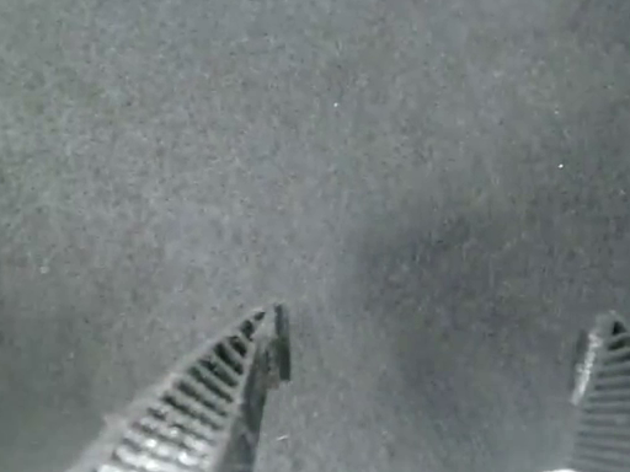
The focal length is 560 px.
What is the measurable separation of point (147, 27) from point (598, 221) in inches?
5.83

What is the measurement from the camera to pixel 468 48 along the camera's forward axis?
0.161 m

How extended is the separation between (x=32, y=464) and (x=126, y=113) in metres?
0.109

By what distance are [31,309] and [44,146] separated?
0.052 metres

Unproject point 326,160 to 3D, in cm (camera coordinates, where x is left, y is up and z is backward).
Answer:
(-0.3, 2.2, -16.4)

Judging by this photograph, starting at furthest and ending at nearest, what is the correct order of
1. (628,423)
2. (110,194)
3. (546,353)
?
(110,194)
(546,353)
(628,423)

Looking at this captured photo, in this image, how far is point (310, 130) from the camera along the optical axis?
166 millimetres

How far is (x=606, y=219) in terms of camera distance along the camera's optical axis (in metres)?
0.148

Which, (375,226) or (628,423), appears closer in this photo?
(628,423)

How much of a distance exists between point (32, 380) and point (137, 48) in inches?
4.24

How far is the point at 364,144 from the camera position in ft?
0.533

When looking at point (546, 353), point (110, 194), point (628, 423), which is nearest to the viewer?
point (628, 423)

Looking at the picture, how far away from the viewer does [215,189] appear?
6.64 inches

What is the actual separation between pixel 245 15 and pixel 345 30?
0.106 feet

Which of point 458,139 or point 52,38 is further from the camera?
point 52,38

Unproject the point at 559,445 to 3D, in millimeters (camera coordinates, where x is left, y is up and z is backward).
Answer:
(-63, -54, -143)

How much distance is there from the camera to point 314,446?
152 mm

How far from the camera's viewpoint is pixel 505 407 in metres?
0.145

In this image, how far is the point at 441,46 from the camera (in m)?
0.163

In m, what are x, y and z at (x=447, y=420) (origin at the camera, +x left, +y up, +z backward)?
(-0.035, -0.049, -0.147)

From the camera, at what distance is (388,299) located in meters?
0.155

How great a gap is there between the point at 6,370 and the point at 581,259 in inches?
6.70
